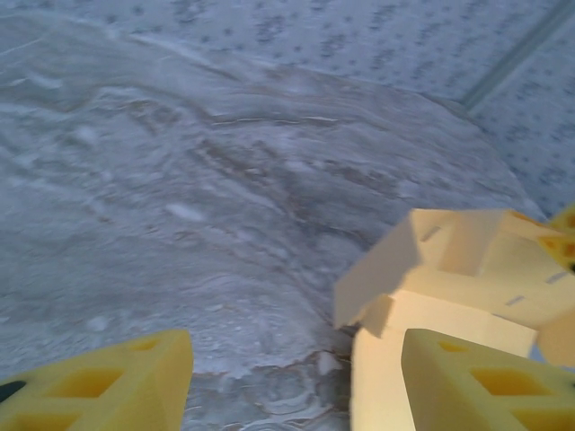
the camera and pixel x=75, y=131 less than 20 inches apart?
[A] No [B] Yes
B
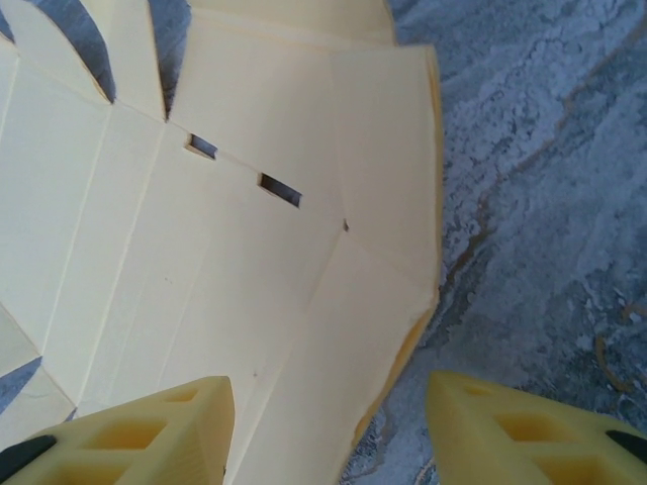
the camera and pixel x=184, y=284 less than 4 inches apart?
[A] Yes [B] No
B
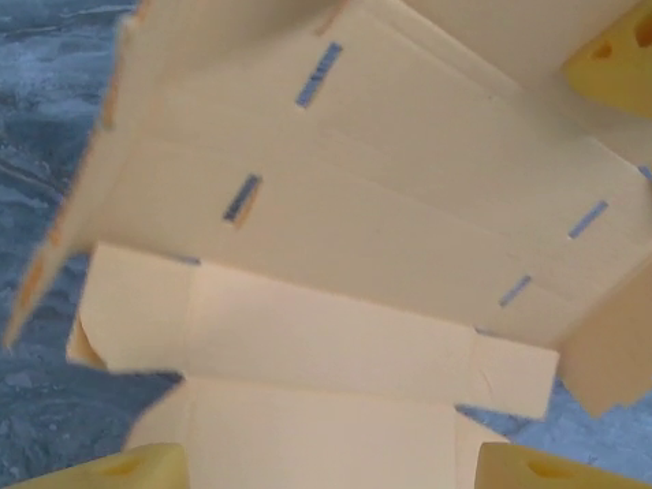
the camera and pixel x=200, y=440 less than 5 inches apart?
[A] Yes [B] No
B
